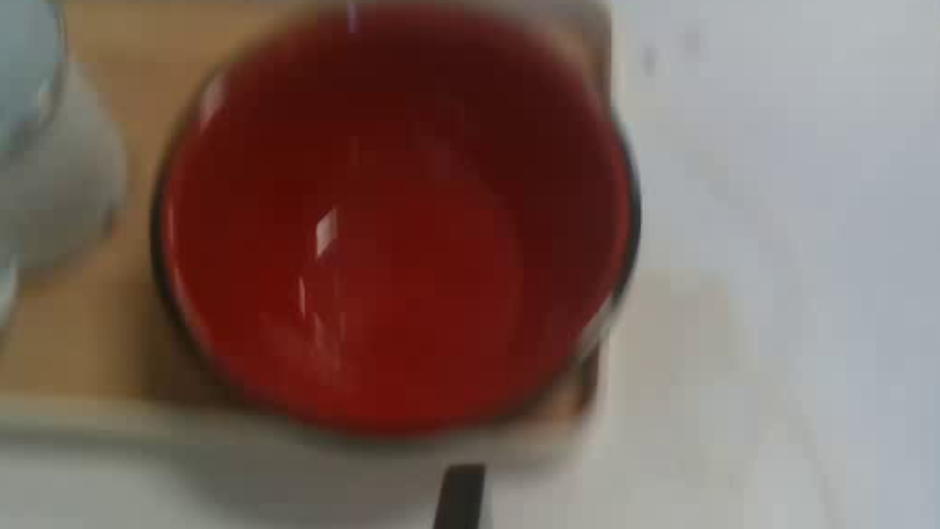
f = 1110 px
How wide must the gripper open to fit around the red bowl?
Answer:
Maybe 149mm.
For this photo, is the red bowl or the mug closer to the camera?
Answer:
I'd say the mug.
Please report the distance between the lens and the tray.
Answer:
Somewhere near 389mm.
